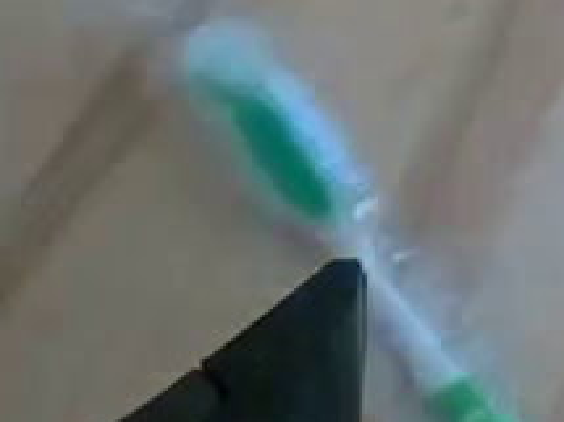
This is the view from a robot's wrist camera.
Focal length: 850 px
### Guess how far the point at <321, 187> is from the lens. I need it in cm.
13.0 cm

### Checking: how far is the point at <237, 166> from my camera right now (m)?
0.126 m

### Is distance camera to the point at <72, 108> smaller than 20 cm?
yes

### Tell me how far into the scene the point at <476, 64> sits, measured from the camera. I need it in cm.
14.4 cm

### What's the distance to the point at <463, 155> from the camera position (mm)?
142 mm

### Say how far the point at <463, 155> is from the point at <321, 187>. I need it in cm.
2.8 cm

